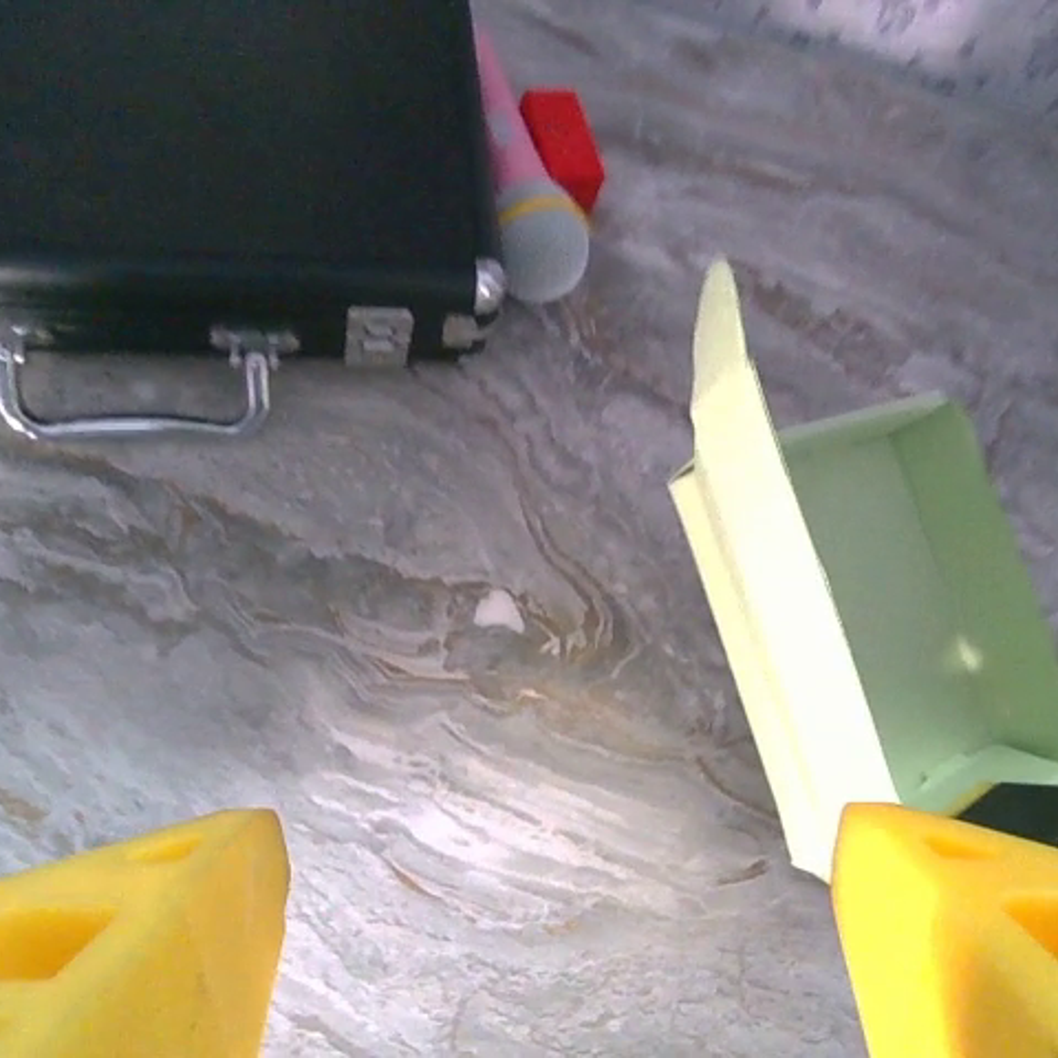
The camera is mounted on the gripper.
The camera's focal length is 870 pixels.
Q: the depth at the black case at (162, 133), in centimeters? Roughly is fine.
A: around 34 cm
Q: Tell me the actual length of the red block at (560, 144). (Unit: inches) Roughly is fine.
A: around 3 in
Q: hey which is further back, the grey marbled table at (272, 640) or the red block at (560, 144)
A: the red block
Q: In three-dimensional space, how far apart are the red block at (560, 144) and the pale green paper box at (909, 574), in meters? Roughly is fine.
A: around 0.27 m
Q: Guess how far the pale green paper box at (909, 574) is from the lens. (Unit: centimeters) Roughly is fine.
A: around 35 cm
